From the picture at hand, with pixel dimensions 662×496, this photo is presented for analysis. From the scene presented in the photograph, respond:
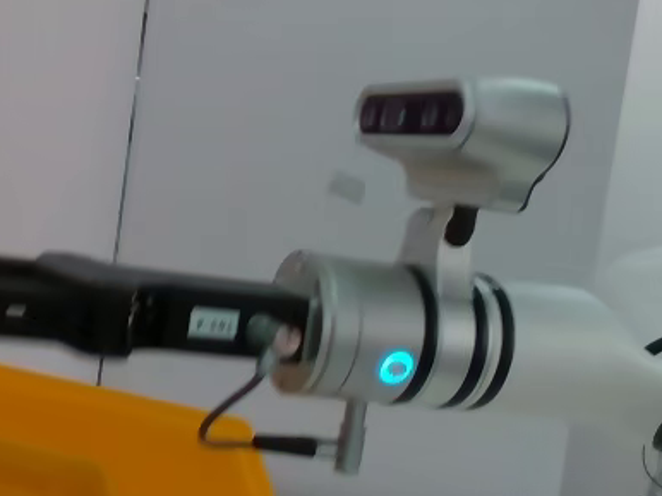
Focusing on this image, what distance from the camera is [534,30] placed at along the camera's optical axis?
2.769 feet

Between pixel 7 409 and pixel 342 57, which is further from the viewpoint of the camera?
pixel 342 57

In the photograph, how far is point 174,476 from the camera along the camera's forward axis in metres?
0.543

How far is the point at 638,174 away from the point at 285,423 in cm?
162.0

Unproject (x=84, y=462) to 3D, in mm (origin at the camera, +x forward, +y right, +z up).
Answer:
(418, -100, -87)

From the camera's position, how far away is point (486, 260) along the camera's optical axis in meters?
0.849

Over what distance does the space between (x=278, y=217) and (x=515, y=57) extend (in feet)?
0.755

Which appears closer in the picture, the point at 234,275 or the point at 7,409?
the point at 7,409

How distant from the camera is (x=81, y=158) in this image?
84.1 cm

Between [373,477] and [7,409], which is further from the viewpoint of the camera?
[373,477]

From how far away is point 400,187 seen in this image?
0.866 meters

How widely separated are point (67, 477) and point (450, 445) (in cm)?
48.3

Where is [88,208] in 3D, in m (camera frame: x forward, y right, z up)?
(0.866, -0.202, 0.033)

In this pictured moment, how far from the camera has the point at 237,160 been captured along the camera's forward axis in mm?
899

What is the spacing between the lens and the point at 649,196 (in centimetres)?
230.5

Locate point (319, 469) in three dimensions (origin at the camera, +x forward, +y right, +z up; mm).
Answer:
(874, -9, -187)

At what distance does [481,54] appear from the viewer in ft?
2.799

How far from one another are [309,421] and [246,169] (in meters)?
0.223

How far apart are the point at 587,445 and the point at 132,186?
161.6cm

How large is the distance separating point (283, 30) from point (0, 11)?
260 mm

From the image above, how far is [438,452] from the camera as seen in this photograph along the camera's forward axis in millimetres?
855
